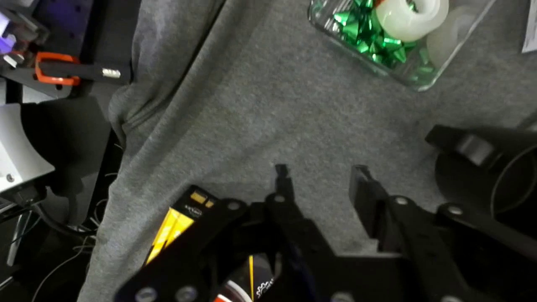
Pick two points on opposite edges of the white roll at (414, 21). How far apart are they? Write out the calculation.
Physical size ≈ 5.1 cm
Endpoints: (378, 21), (444, 21)
Size in the image = 444 - 378 = 66 px
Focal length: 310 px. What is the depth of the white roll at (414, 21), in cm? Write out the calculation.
Depth = focal length * physical size / size in the image = 310 * 5.1 / 66 = 24.0 cm
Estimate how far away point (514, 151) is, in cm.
20.3
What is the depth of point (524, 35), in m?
0.276
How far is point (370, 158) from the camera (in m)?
0.312
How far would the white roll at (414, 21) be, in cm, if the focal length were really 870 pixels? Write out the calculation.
Depth = focal length * physical size / size in the image = 870 * 5.1 / 66 = 67.2 cm
